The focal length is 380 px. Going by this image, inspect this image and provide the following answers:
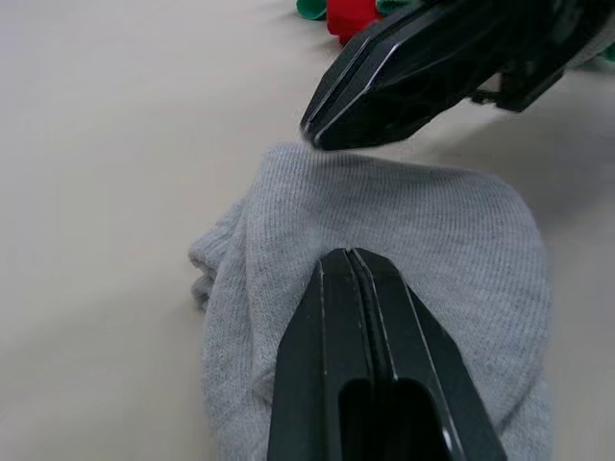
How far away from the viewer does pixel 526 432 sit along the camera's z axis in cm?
7.6

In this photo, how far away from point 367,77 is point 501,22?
41 millimetres

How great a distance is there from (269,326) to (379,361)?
0.030 m

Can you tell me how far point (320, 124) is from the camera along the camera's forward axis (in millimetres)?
104

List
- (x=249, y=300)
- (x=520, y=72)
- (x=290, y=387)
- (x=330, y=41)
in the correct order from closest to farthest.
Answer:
(x=290, y=387) < (x=249, y=300) < (x=520, y=72) < (x=330, y=41)

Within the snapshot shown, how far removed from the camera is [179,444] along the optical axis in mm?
77

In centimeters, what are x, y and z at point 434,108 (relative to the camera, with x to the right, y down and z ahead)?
(3.8, -3.6, 11.1)

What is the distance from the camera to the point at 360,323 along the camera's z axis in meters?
0.066

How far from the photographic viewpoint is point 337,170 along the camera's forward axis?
0.375 ft

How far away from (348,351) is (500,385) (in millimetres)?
39

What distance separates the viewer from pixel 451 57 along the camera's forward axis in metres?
0.100

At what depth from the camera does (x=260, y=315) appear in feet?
0.279

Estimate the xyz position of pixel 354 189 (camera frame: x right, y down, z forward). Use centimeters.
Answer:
(1.4, -1.2, 11.4)

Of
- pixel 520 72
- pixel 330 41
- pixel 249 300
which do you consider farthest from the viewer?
pixel 330 41

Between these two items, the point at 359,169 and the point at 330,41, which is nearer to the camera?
the point at 359,169

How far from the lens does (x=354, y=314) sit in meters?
0.067

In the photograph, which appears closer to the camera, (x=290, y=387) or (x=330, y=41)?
(x=290, y=387)

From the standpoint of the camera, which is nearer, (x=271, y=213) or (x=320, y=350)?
(x=320, y=350)

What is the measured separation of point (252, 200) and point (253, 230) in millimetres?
12

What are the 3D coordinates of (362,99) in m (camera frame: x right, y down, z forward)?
(0.014, -0.034, 0.098)

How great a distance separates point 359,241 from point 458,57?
0.057 meters

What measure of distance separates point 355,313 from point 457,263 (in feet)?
0.153

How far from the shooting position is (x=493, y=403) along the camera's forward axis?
0.075 meters
